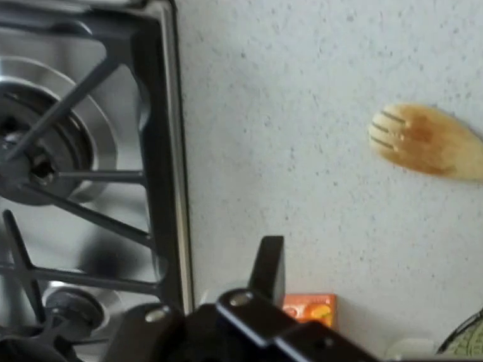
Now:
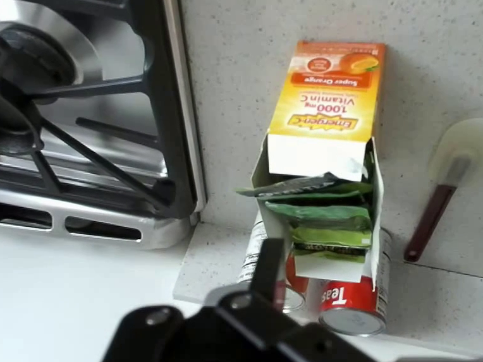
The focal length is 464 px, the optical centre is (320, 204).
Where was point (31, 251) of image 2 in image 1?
out of view
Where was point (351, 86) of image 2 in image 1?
hidden
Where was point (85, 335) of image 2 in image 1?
out of view
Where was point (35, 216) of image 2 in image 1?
out of view
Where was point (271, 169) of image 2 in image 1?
out of view
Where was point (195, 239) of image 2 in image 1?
out of view
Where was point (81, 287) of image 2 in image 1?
out of view
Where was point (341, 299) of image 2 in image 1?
out of view
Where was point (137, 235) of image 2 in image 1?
out of view
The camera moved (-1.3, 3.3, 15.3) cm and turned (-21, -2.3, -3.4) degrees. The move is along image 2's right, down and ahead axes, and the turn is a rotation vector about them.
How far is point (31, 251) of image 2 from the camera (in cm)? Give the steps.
Match in image 1: out of view, so can't triangulate
Depth by eye ~ 56.3 cm
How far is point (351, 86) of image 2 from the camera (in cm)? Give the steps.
Match in image 1: hidden, so can't triangulate
Depth by eye ~ 31.8 cm
